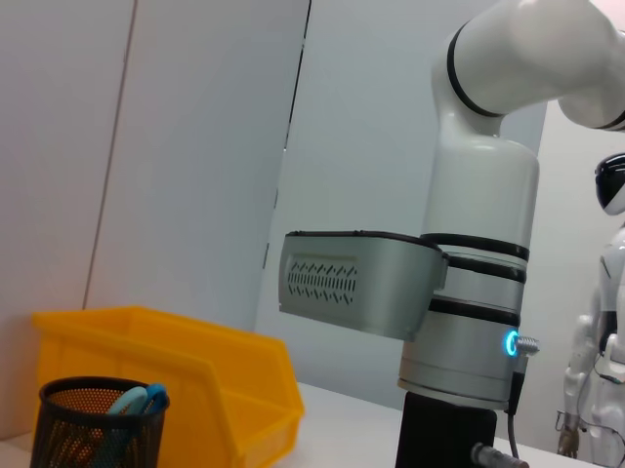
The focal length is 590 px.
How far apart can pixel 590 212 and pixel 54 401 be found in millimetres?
2506

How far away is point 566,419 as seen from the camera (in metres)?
2.222

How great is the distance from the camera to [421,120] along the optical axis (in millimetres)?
940

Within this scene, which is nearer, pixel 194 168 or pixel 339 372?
pixel 194 168

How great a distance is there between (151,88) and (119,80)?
0.051 m

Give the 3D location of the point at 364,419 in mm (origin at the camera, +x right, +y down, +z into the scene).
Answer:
(78, 243, 790)

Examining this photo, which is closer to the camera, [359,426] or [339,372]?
[359,426]

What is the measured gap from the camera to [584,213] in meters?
2.509

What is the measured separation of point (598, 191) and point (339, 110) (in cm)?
143.3

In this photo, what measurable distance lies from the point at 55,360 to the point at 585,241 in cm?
241.4

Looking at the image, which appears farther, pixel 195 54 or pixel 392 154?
pixel 392 154

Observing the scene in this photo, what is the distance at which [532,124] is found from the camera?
0.932 meters

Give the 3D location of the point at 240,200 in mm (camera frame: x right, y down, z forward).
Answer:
(-95, -53, 874)

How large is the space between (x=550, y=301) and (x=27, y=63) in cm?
243.4

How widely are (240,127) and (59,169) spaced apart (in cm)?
33.2

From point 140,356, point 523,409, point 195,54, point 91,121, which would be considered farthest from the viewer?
point 523,409

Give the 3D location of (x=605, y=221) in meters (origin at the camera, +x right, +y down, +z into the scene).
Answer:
(1.239, -0.060, 2.477)

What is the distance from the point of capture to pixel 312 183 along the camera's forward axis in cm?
97.0

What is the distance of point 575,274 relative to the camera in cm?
250.7

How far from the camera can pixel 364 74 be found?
0.956 metres

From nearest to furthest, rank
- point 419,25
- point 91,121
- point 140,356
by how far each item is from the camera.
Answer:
1. point 140,356
2. point 91,121
3. point 419,25

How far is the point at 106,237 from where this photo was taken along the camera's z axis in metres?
0.624

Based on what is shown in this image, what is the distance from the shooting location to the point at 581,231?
2.510 meters
